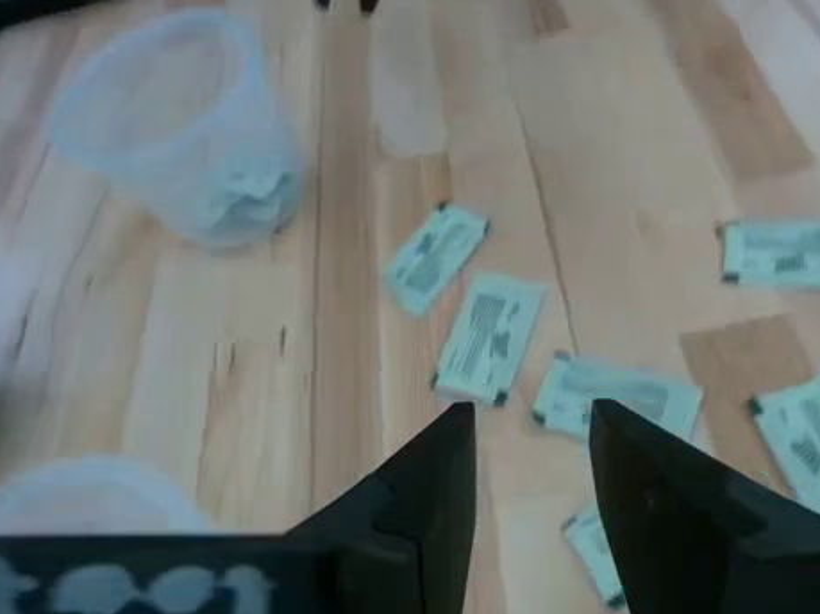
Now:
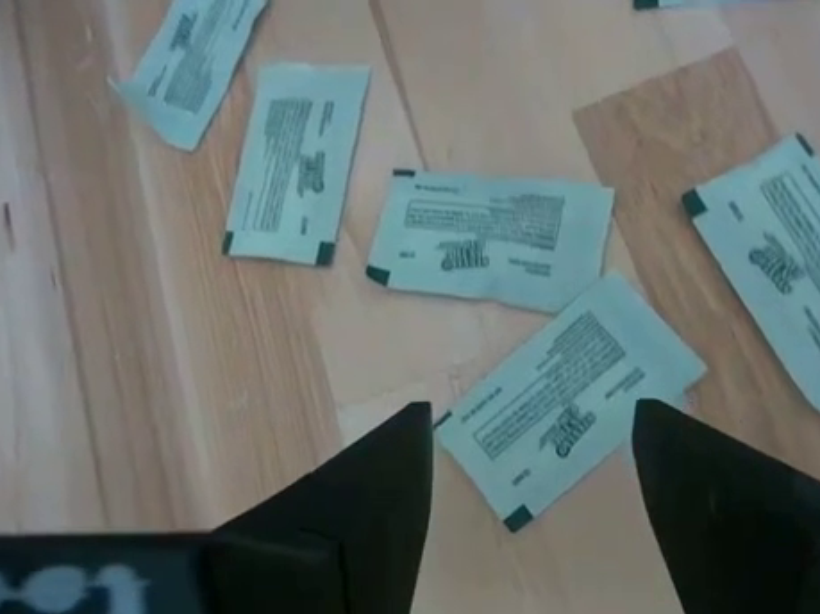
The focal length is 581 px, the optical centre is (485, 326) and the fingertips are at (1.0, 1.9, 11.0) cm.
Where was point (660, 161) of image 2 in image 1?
[734, 376]
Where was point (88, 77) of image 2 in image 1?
[357, 261]
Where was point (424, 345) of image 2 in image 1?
[563, 470]
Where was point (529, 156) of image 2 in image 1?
[647, 358]
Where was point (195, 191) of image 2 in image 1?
[417, 343]
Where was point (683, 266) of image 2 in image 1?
[746, 446]
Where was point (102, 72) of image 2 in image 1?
[367, 259]
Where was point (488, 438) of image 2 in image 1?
[601, 539]
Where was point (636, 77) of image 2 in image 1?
[721, 321]
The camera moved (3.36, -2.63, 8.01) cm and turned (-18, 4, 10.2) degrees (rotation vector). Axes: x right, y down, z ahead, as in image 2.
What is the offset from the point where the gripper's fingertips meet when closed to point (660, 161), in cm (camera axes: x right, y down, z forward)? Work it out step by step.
In image 1: (734, 376)
Lens distortion: small
Without the rotation = (734, 376) rotated by (18, -4, -10.2) degrees = (683, 151)
Disparity in x = 683 - 660 = 23 px
Pixels from centre = 683 - 485 = 198 px
Depth = (focal length · move right - pixels from centre · move ahead) / disparity = (581 · 3.36 - 198 · 8.01) / 23 = (1952.16 - 1585.98) / 23 = 366.18 / 23 = 15.9 cm
Right of the camera = (x - centre x) · depth / focal length = (660 - 485) · 15.9 / 581 = 4.8 cm
Down from the camera = (y - centre y) · depth / focal length = (161 - 326) · 15.9 / 581 = -4.5 cm
From the fingertips = (right, down, depth) - fingertips = (4.8, -4.5, 15.9) - (1.0, 1.9, 11.0) = (3.8, -6.4, 4.9) cm
Between the fingers? no
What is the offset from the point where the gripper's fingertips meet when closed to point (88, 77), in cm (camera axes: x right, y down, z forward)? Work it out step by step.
In image 1: (357, 261)
Lens distortion: small
Without the rotation = (357, 261) rotated by (18, -4, -10.2) degrees = (273, 92)
Disparity in x = 273 - 88 = 185 px
Pixels from centre = 273 - 485 = -212 px
Depth = (focal length · move right - pixels from centre · move ahead) / disparity = (581 · 3.36 - (-212) · 8.01) / 185 = (1952.16 - (-1698.12)) / 185 = 3650.28 / 185 = 19.7 cm
Right of the camera ≈ -13.7 cm
Down from the camera ≈ -8.6 cm
From the fingertips = (right, down, depth) - fingertips = (-13.7, -8.6, 19.7) - (1.0, 1.9, 11.0) = (-14.7, -10.5, 8.7) cm
Between the fingers? no
